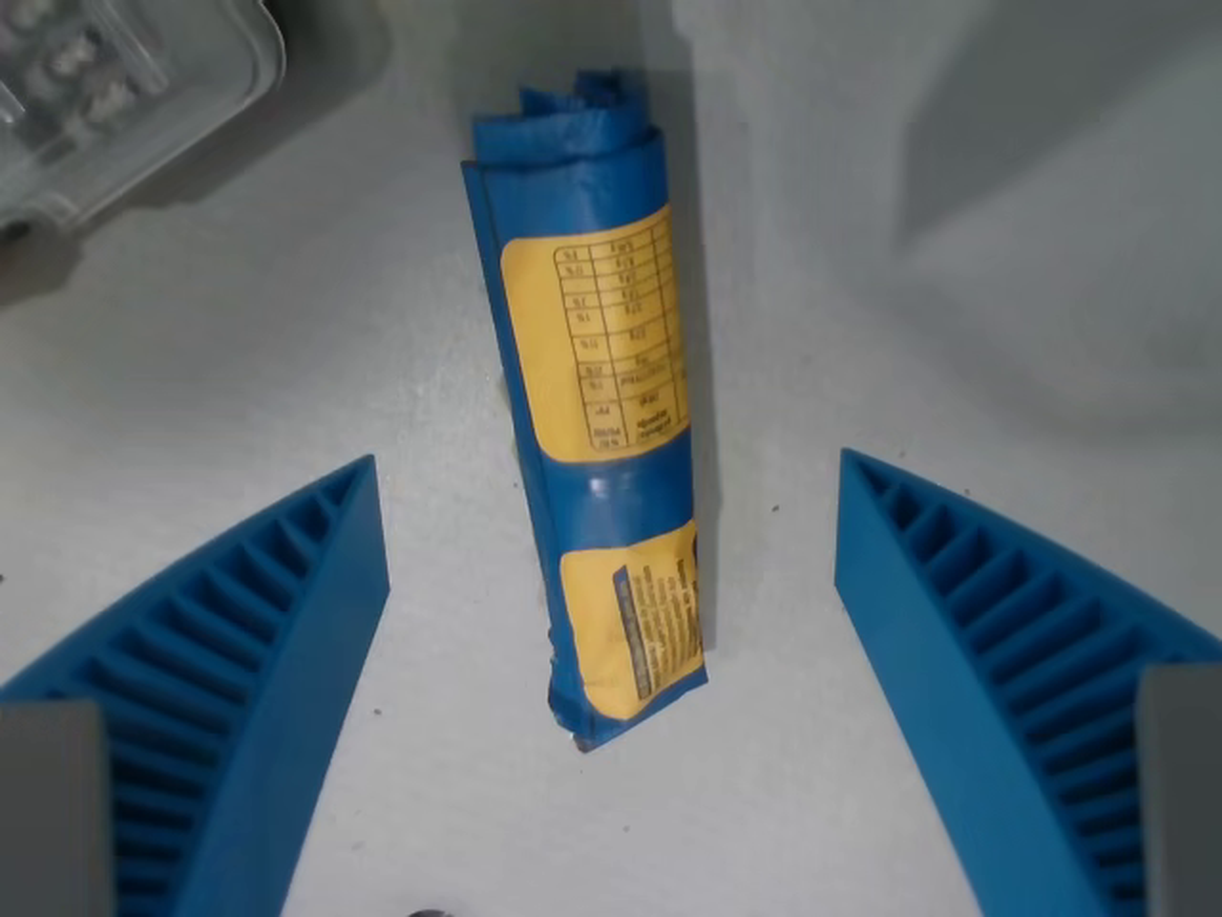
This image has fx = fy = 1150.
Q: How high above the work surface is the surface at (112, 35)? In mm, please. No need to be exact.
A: 16 mm
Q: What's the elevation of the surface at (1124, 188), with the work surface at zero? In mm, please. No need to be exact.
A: 0 mm
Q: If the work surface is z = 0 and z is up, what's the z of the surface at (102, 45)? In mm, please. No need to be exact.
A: 16 mm
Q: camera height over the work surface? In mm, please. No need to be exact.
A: 243 mm
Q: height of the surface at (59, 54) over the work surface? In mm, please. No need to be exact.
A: 16 mm
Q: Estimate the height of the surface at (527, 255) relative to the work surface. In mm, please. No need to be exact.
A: 27 mm
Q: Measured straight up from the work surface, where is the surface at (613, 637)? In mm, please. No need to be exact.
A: 29 mm
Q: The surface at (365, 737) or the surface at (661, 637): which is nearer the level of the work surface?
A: the surface at (365, 737)
